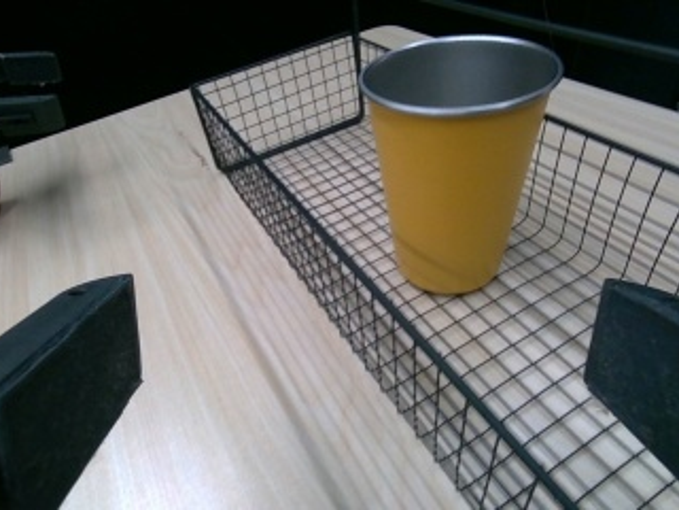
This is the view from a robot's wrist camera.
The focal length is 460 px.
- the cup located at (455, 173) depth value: 0.19 m.
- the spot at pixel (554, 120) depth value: 0.25 m.
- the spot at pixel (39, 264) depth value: 0.33 m.
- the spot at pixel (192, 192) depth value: 0.38 m.
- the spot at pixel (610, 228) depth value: 0.26 m.
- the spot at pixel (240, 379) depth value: 0.23 m.
